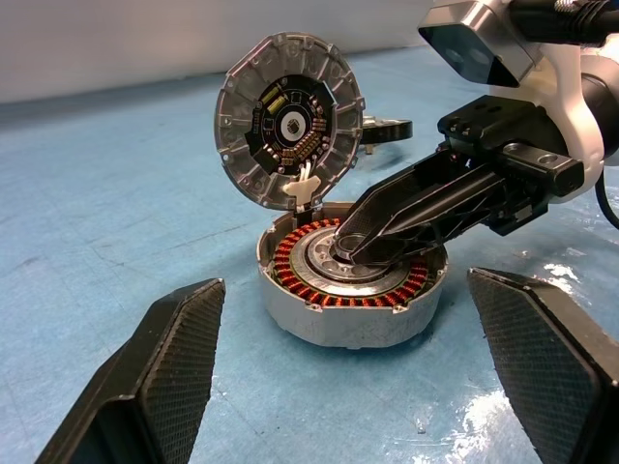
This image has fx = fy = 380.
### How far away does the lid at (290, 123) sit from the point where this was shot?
Around 20.2 cm

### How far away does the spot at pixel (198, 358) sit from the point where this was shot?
Around 8.5 cm

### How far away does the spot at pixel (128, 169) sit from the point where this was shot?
Around 33.3 cm

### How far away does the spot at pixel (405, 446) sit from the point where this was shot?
Around 14.5 cm

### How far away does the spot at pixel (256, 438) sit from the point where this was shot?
Around 14.8 cm

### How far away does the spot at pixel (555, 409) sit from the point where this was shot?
Around 7.0 cm

